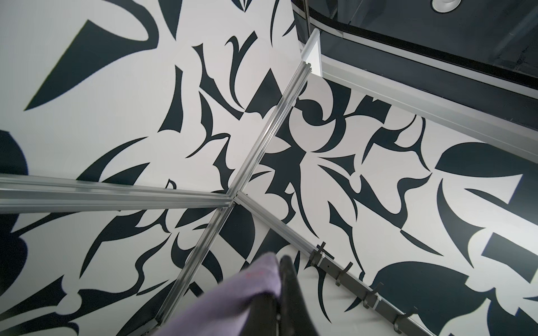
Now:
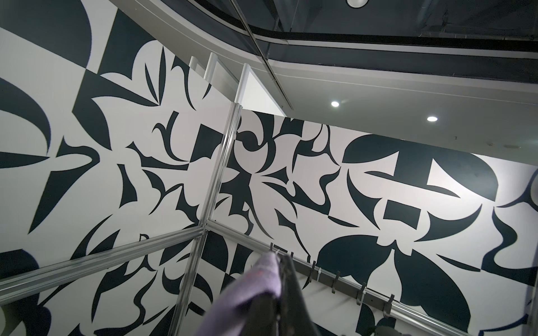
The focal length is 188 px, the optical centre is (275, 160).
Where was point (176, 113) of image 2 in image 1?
[254, 37]
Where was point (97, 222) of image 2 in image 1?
[125, 140]
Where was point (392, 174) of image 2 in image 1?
[506, 201]
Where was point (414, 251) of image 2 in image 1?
[520, 311]
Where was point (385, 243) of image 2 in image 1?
[479, 288]
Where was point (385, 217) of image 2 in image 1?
[485, 253]
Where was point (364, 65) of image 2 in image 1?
[414, 84]
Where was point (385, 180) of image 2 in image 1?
[494, 206]
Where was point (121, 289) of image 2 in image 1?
[126, 243]
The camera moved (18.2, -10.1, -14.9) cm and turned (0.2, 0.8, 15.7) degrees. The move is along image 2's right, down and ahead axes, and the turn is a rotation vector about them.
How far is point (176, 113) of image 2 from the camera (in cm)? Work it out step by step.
Same point in image 1: (254, 37)
Lens distortion: small, but non-square pixels can throw off triangulation
Depth by eye ~ 56.8 cm
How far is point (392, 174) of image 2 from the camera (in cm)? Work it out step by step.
Same point in image 1: (506, 201)
Lens distortion: small
Corrected for the turn = (506, 201) rotated by (-0.2, -0.8, -15.7) degrees = (502, 138)
Parallax in x = 502 - 392 = 110 px
Pixels from centre = 502 - 275 = 227 px
Depth = (focal length * move right - pixels from centre * move ahead) / parallax = (188 * 18.2 - 227 * (-14.9)) / 110 = (3421.6 - (-3382.3)) / 110 = 6803.9 / 110 = 61.9 cm
